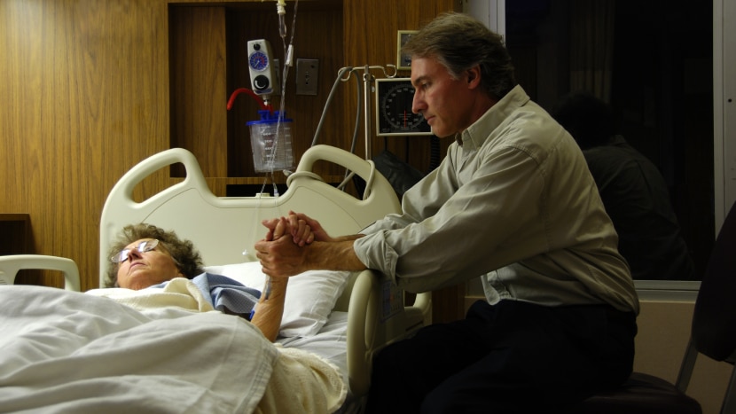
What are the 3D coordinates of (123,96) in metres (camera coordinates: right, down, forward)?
(-1.05, -0.47, 3.18)

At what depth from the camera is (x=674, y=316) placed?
3.02 meters

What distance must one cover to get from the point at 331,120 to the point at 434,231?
1.75 meters

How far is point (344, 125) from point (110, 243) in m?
1.05

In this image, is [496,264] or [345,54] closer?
[496,264]

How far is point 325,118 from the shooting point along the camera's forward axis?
3314 millimetres

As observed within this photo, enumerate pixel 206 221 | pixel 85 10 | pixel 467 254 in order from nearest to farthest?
pixel 467 254, pixel 206 221, pixel 85 10

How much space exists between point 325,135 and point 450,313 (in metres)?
0.97

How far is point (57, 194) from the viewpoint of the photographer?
3.20 metres

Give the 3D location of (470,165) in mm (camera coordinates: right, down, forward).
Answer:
(272, -111, 1968)

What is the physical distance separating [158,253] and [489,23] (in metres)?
1.79

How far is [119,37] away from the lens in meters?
3.18

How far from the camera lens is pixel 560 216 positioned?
176cm

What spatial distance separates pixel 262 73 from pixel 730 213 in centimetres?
185

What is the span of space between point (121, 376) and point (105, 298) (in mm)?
406

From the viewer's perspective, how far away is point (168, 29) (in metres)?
3.18

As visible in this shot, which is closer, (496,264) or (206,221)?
(496,264)

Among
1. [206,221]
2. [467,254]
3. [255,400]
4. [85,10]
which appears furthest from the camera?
[85,10]

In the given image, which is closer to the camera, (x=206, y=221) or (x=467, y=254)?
(x=467, y=254)

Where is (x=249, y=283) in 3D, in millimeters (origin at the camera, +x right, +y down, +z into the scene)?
(-386, 249, 2420)

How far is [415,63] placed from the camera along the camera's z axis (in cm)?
201

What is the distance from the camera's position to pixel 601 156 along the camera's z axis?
122 inches

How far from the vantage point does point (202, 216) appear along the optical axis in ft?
8.85
